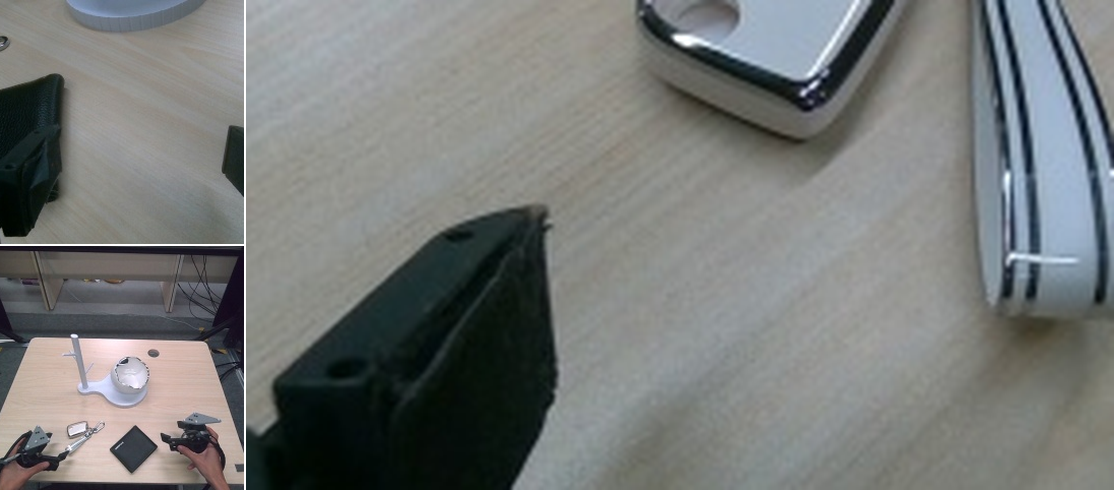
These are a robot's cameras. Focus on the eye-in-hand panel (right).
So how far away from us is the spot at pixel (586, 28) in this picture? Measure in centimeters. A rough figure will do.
~16 cm.
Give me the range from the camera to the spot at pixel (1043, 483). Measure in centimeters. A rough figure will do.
~11 cm.
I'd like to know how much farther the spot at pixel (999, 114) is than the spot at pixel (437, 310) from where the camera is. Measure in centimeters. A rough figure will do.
~5 cm.
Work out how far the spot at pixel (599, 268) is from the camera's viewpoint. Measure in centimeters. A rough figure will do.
~14 cm.
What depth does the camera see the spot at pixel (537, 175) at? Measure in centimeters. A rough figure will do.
~15 cm.
